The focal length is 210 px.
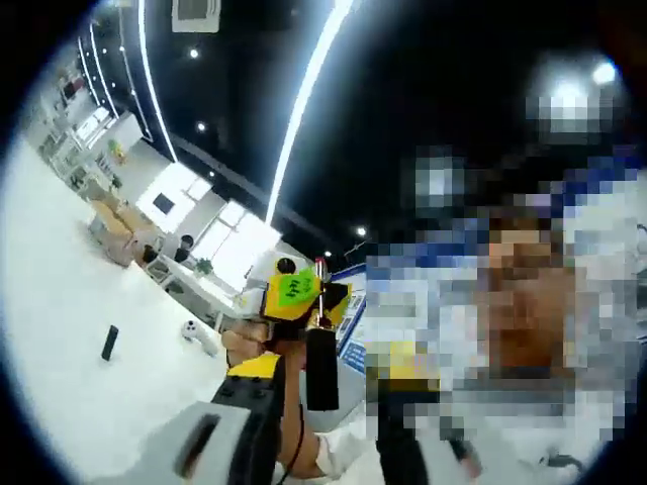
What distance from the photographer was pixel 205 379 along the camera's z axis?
0.370 metres

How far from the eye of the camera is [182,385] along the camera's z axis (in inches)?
10.88
